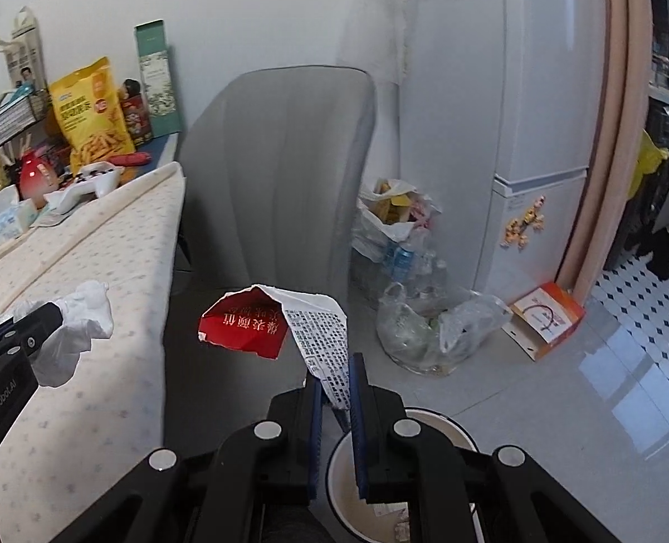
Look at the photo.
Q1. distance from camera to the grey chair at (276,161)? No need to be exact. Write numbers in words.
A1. fifty-eight centimetres

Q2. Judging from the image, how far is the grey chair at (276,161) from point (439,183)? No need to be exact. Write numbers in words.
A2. sixty-four centimetres

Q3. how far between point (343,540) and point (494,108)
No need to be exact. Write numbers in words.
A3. one hundred twelve centimetres

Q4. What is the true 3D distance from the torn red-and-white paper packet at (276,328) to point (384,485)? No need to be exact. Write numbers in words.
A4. twelve centimetres

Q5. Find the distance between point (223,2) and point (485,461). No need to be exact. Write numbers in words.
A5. one hundred fourteen centimetres

